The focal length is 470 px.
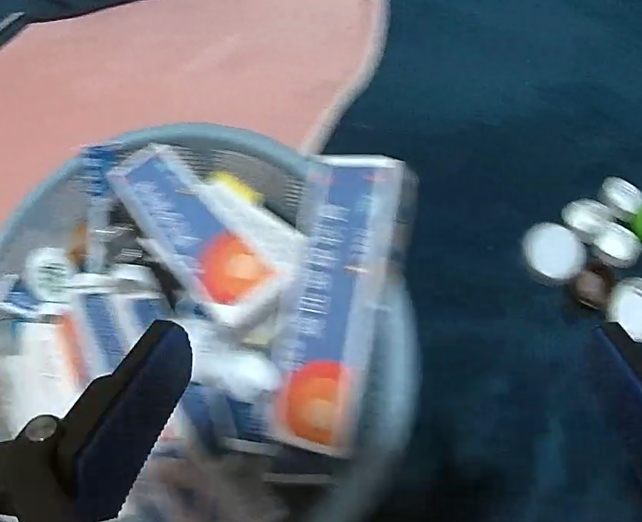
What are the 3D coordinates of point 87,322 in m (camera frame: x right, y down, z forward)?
(-0.114, 0.033, 0.210)

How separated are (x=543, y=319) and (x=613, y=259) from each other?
2.60 inches

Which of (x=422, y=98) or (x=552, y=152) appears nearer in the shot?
(x=552, y=152)

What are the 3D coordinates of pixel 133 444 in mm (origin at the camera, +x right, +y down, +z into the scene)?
(-39, 39, 88)

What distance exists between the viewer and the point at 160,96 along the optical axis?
405 mm

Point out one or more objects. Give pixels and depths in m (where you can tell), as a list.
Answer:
- round grey-blue mesh basket (8, 232)
- dark blue blanket (625, 62): 0.387 m
- pink sheet (147, 78): 0.422 m

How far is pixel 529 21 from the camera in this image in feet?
1.400

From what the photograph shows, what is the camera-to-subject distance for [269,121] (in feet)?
1.240

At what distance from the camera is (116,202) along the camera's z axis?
0.257 meters

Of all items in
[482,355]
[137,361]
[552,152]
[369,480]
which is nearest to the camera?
[137,361]

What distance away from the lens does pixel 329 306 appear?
0.203 m

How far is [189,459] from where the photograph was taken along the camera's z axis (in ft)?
0.623

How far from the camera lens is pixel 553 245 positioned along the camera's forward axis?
28.6cm

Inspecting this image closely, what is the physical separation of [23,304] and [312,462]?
0.194 metres

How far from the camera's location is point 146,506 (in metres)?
0.174

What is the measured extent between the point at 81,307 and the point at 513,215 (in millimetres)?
282

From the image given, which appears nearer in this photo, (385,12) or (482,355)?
(482,355)
